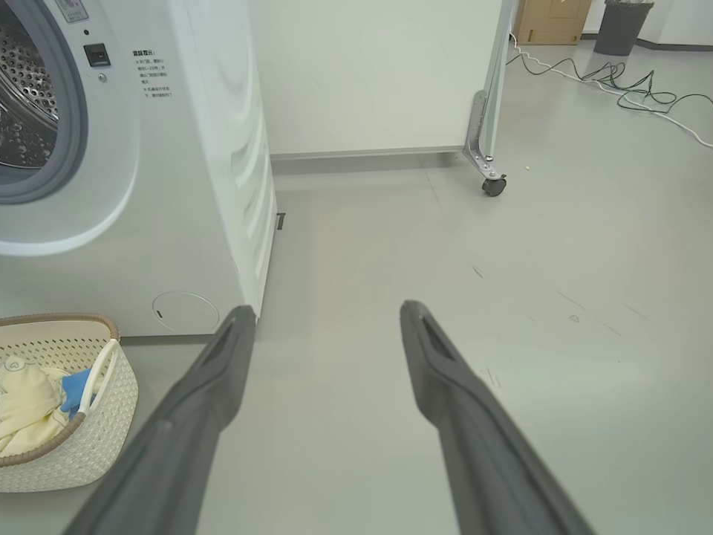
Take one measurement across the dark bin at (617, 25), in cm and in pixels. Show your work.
True size: about 23.3 cm
Edge pixels: (601, 22), (639, 31)
Size in pixels = sqrt((639 - 601)^2 + (31 - 22)^2) = 39 px
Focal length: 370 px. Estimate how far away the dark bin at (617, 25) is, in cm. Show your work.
Depth = focal length * true size / size in pixels = 370 * 23.3 / 39 = 221.1 cm
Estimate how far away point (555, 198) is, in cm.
99.4
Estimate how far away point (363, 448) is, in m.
0.522
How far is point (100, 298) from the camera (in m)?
0.594
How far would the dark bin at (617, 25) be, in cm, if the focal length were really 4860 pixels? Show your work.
Depth = focal length * true size / size in pixels = 4860 * 23.3 / 39 = 2903.5 cm
